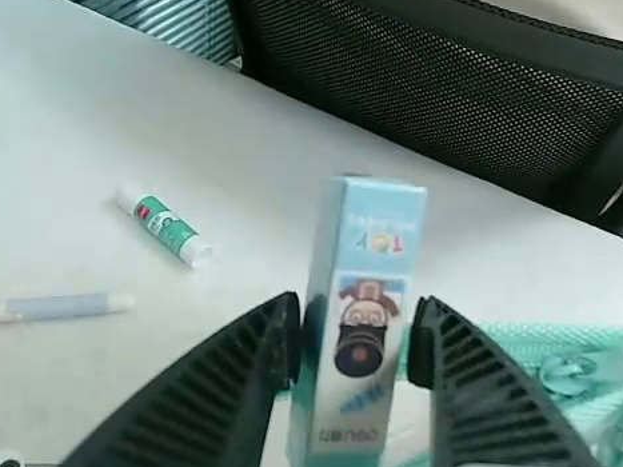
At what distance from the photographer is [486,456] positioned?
0.087 m

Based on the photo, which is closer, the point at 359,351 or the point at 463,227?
the point at 359,351

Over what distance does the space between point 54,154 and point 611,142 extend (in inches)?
15.54

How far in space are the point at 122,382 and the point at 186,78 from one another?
28.3 centimetres

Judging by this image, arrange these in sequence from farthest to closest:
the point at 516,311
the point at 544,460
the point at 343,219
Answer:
the point at 516,311, the point at 343,219, the point at 544,460

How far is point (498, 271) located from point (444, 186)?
86 millimetres

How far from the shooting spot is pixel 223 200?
0.436 m

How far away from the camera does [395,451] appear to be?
13.21 inches

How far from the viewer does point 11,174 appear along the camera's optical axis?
1.386 feet

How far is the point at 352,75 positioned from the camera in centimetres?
47.1

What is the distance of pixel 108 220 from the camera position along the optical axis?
40.9cm

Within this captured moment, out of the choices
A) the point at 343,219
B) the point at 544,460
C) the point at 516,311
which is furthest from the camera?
the point at 516,311

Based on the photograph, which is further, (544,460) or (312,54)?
(312,54)

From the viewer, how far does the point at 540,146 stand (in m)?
0.442

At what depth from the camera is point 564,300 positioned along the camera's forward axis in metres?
0.423

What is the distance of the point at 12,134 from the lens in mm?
448

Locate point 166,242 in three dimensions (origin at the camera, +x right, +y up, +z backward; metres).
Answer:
(-0.094, -0.005, -0.392)

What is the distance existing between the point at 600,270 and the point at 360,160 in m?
0.197

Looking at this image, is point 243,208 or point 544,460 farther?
point 243,208

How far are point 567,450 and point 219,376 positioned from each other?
5.7cm

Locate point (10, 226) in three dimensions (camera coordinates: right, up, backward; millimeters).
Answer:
(-193, 5, -394)

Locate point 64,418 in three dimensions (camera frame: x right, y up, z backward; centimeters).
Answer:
(-12.7, -9.5, -32.1)

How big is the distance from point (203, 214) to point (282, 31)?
0.170 m
